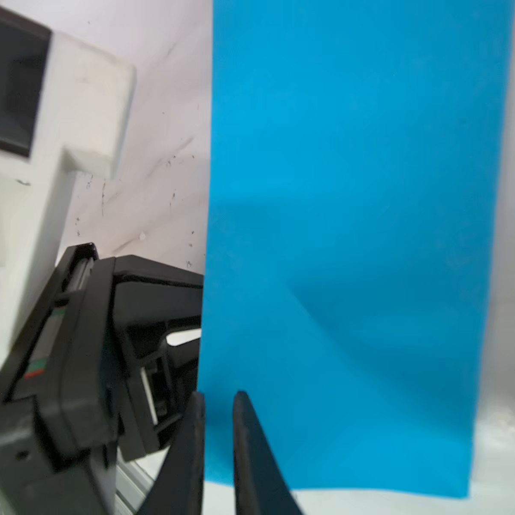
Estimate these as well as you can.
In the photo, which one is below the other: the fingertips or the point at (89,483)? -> The point at (89,483)
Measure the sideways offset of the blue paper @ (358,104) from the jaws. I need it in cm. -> Right 5 cm
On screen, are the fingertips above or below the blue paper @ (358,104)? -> Below
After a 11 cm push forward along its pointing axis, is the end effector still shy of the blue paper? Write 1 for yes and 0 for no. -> 0
